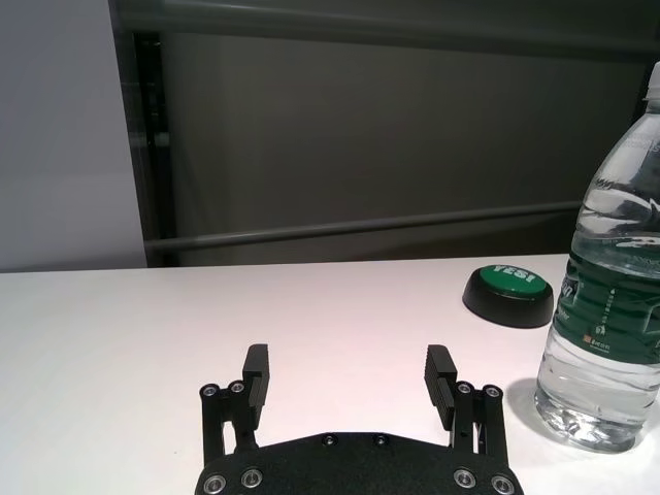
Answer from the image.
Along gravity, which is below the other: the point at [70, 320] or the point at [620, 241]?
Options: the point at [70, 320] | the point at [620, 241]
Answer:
the point at [70, 320]
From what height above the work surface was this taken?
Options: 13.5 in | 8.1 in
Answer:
8.1 in
